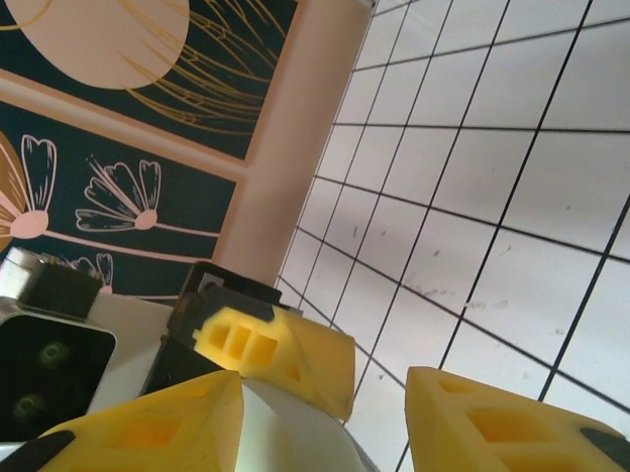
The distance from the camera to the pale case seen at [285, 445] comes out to 9.2 centimetres.
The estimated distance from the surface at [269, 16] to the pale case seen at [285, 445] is 77.3 centimetres.
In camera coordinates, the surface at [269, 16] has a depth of 71.9 centimetres.
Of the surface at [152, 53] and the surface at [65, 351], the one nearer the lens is the surface at [65, 351].
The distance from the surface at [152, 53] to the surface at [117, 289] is 40.9 centimetres.
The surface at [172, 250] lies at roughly 73.6 centimetres from the camera.
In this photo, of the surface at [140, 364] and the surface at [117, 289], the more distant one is the surface at [117, 289].
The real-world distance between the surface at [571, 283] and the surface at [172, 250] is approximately 62.9 centimetres.
